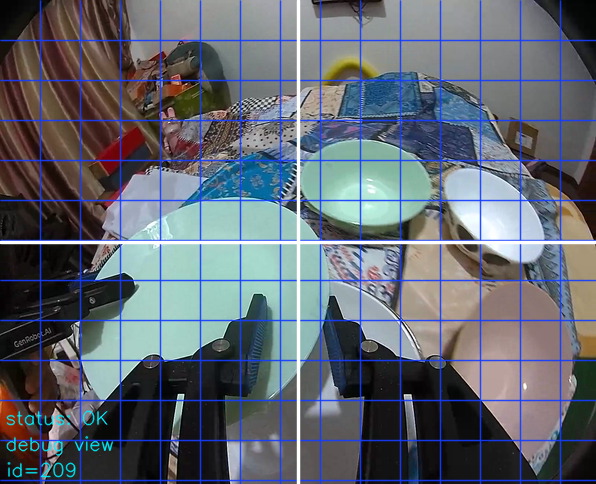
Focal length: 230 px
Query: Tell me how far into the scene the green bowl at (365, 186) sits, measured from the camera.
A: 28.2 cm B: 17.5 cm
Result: A
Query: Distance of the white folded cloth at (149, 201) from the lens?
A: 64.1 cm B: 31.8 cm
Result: A
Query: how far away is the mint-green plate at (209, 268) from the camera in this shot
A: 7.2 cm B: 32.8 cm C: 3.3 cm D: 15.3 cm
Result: D
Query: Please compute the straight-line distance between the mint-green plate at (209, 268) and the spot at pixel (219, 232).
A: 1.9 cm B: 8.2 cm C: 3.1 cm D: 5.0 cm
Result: C
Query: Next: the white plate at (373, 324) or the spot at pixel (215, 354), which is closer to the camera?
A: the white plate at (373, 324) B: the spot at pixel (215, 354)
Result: B
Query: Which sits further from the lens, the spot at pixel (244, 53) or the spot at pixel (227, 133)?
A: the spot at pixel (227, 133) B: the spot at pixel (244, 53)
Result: B
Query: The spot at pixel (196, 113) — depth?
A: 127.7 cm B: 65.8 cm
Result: A
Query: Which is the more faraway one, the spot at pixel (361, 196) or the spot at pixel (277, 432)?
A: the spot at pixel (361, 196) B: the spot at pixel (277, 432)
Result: A
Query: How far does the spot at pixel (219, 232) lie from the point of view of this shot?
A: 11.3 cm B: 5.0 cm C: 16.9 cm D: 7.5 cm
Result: C
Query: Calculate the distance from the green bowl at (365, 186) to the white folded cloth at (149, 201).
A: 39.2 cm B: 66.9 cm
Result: B
